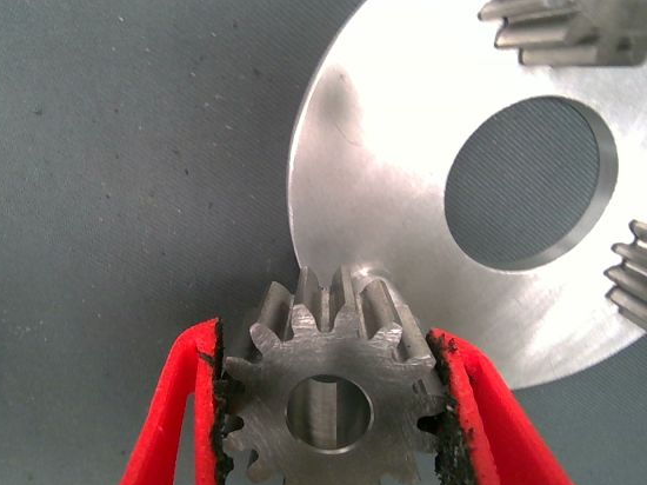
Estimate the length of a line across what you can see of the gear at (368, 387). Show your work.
True span ≈ 3.5 cm
Edges: (245, 387), (441, 387)
Span in pixels = 441 − 245 = 196 px
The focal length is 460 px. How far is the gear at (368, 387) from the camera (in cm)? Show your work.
Depth = focal length × true span ÷ span in pixels = 460 × 3.5 ÷ 196 = 8.2 cm
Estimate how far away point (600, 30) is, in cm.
9.3
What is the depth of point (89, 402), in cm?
15.3
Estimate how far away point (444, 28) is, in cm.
11.4
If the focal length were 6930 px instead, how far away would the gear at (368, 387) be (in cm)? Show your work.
Depth = focal length × true span ÷ span in pixels = 6930 × 3.5 ÷ 196 = 123.8 cm
